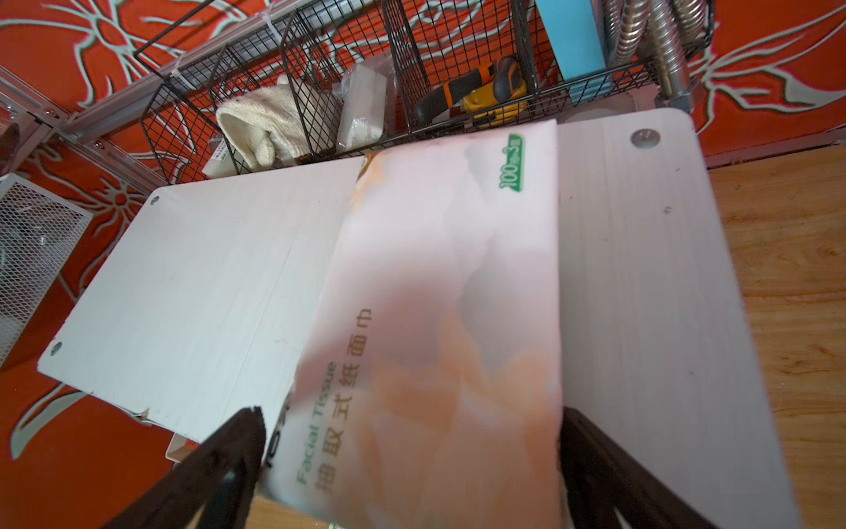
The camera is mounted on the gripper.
> What do the fingertips have to move, sideways, up/down and forward/back, to reach the white tissue box at pixel column 449, row 284? (in cm)
right 1.1 centimeters, then up 3.7 centimeters, then forward 2.0 centimeters
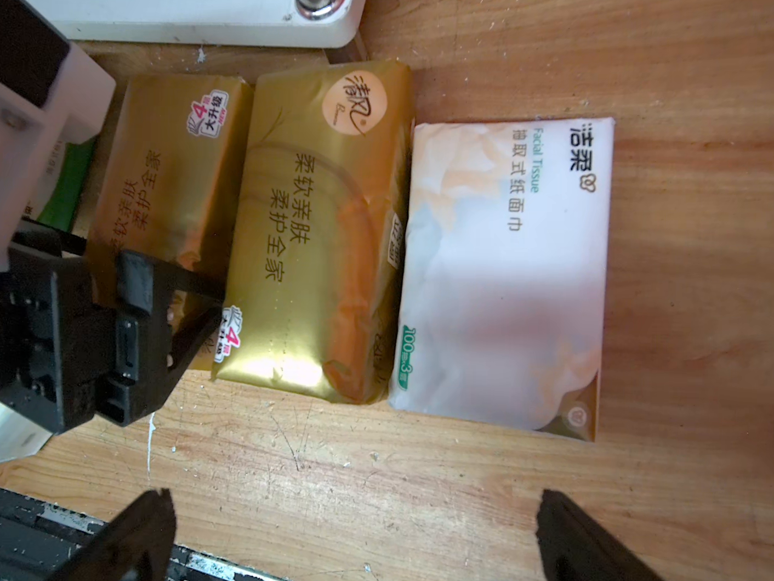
> What do the fingertips have to move, sideways, up/down and forward/back, to reach the white pack? (in cm)
right 6.3 centimeters, then up 2.8 centimeters, then forward 9.0 centimeters
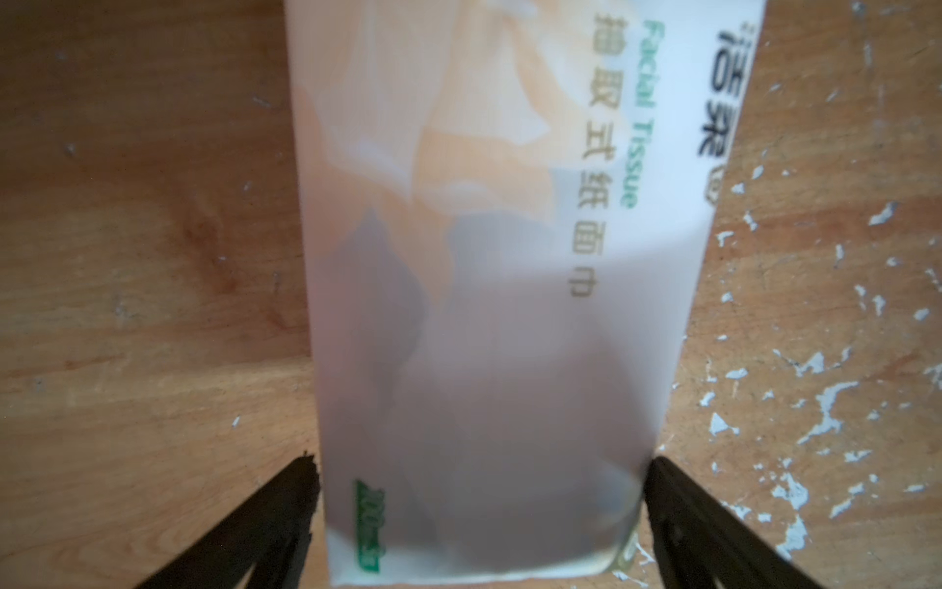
> What do the fingertips have to move, sideways, up/down and forward/back, to reach the near-shelf pack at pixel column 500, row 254? (in cm)
right 0.5 centimeters, then up 6.4 centimeters, then back 0.3 centimeters
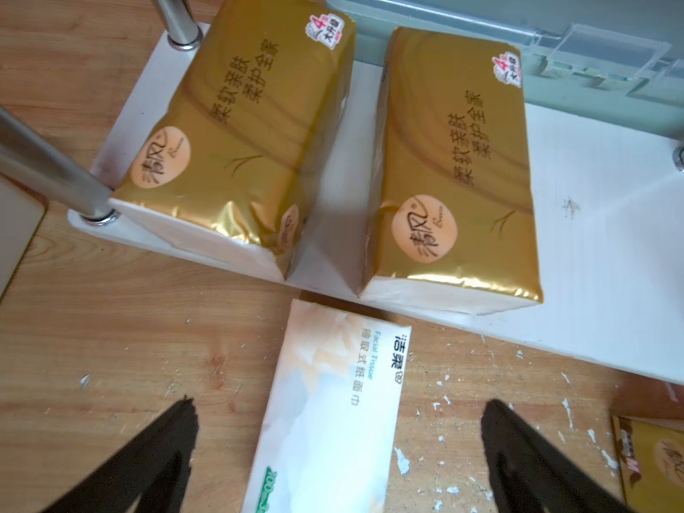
> What do the fingertips have to move, sideways, up/down and forward/back, to reach the white pack at pixel column 310, row 450? (in cm)
left 1.5 centimeters, then down 9.9 centimeters, then forward 4.6 centimeters
